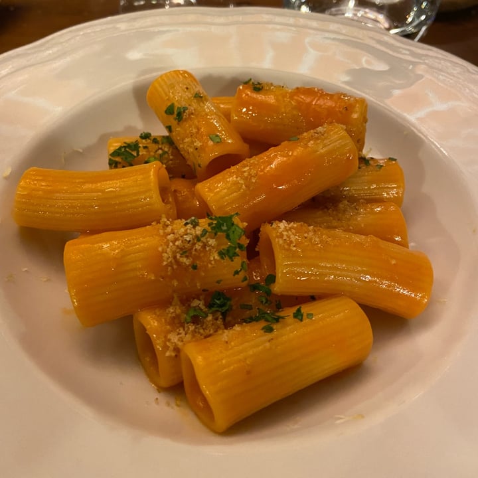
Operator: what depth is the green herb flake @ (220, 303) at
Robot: Around 0.186 meters
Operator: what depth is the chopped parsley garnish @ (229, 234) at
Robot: Around 0.181 meters
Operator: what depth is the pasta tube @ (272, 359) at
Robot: Around 0.172 meters
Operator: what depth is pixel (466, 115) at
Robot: Around 0.237 meters
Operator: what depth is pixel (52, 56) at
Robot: Around 0.244 meters
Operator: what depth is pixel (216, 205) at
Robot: Around 0.190 meters
